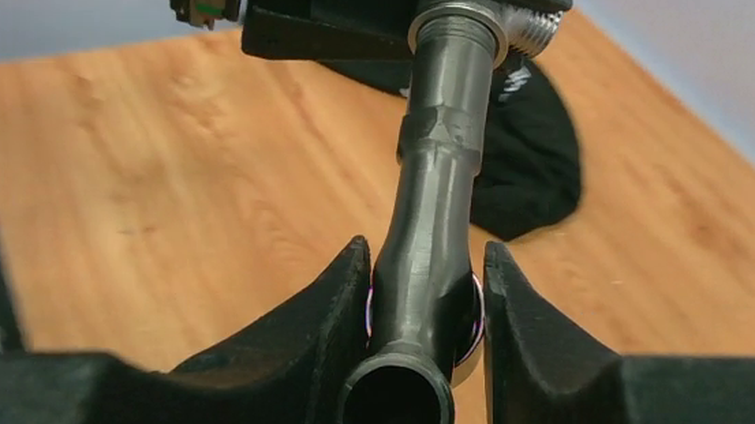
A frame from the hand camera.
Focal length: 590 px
Should you shift left or right to be lined up with the garment at 526,190?
right
What's the camera's distance to the garment at 526,190, in centimeters?
51.7 cm
